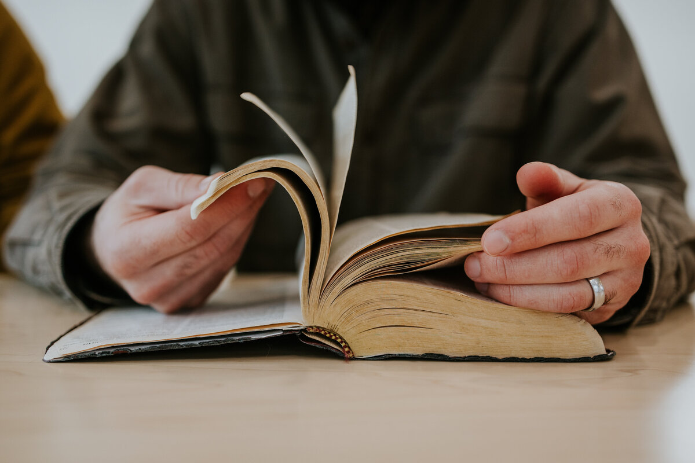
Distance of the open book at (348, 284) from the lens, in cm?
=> In camera coordinates, the open book at (348, 284) has a depth of 30.1 centimeters.
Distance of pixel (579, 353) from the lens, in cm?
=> In camera coordinates, pixel (579, 353) has a depth of 30.8 centimeters.
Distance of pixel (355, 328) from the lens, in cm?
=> In camera coordinates, pixel (355, 328) has a depth of 30.5 centimeters.
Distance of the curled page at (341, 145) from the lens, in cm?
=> In camera coordinates, the curled page at (341, 145) has a depth of 35.7 centimeters.
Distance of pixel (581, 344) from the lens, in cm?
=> In camera coordinates, pixel (581, 344) has a depth of 30.8 centimeters.
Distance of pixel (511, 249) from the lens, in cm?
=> In camera coordinates, pixel (511, 249) has a depth of 29.2 centimeters.
